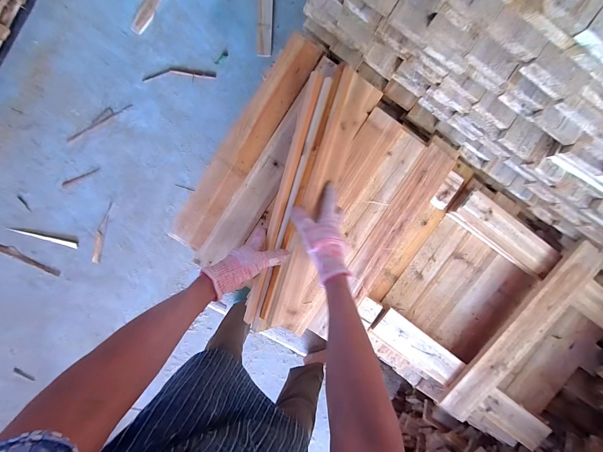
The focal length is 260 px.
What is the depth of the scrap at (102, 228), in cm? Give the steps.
Edges: (109, 202), (95, 263)
True size ≈ 37.0 cm
Size in the image = √((109 - 95)² + (263 - 202)²) = 63 px
Depth = focal length × true size / size in the image = 260 × 37.0 / 63 = 152.7 cm
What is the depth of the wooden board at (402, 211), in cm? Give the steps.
Edges: (448, 145), (351, 289)
True size ≈ 38.4 cm
Size in the image = √((448 - 351)² + (289 - 145)²) = 174 px
Depth = focal length × true size / size in the image = 260 × 38.4 / 174 = 57.4 cm
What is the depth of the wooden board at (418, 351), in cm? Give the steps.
Edges: (381, 319), (455, 375)
True size ≈ 23.0 cm
Size in the image = √((455 - 381)² + (375 - 319)²) = 93 px
Depth = focal length × true size / size in the image = 260 × 23.0 / 93 = 64.3 cm
